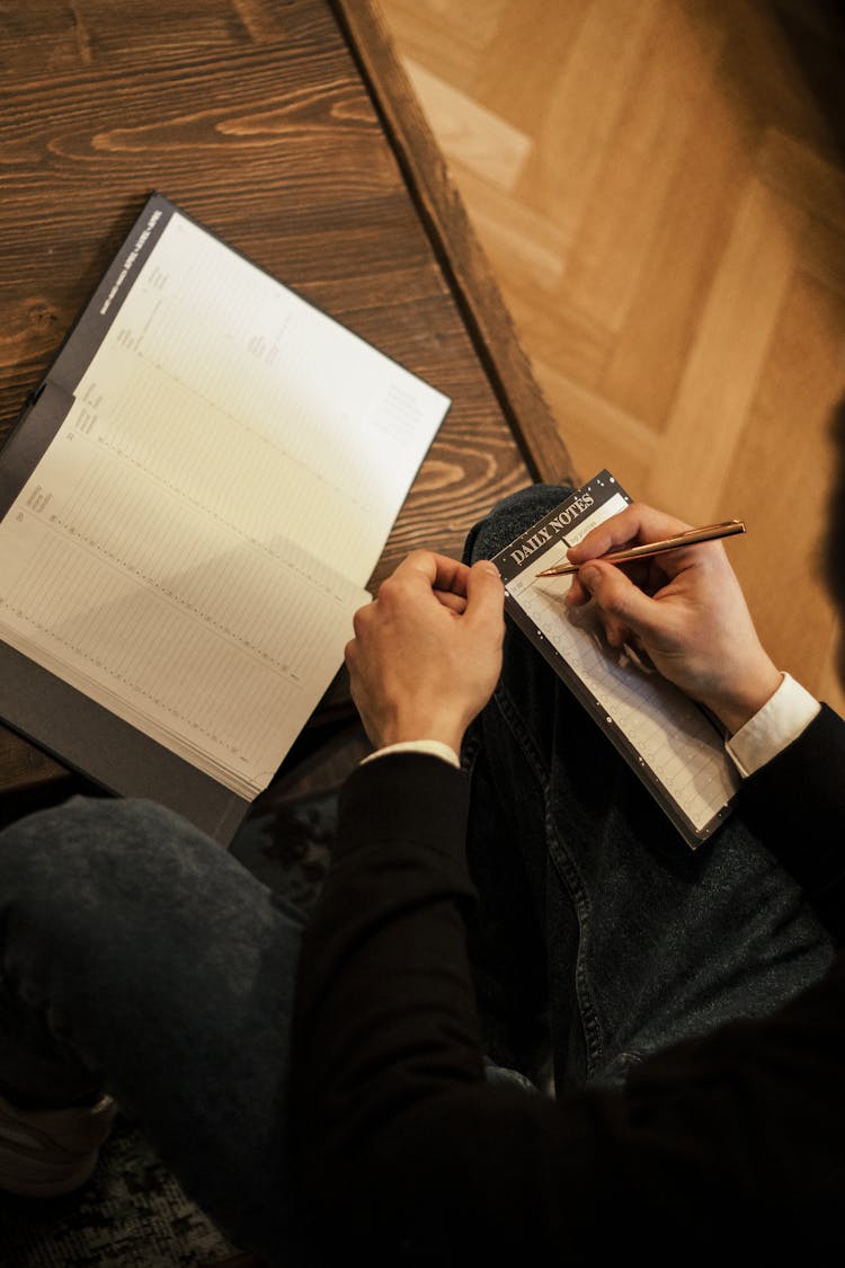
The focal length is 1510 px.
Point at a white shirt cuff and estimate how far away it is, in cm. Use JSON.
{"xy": [773, 727], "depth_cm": 79.4}
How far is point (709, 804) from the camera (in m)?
0.796
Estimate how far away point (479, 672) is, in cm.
74.8
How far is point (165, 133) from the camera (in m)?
0.896
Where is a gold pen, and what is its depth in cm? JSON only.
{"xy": [654, 546], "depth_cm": 78.7}
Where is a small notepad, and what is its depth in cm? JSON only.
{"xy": [617, 673], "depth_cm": 81.5}
